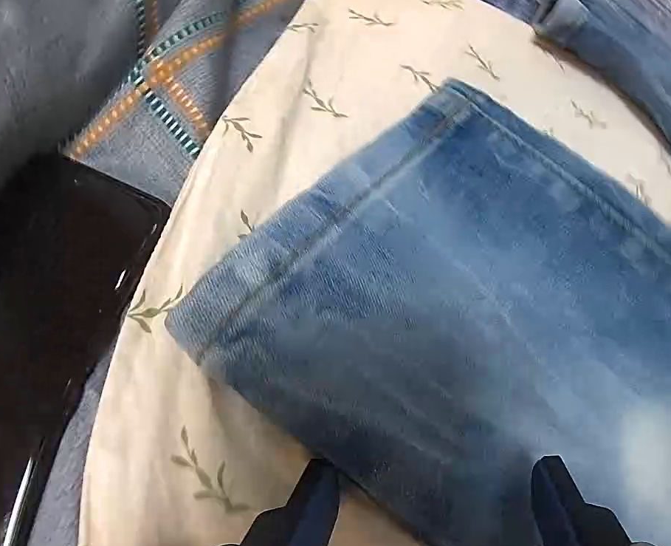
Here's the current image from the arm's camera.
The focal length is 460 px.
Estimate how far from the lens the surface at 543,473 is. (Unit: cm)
9.5
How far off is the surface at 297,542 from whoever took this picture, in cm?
7.8
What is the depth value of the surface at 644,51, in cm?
24.8
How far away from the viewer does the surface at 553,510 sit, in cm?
8.5
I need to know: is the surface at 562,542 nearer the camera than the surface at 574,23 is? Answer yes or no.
yes
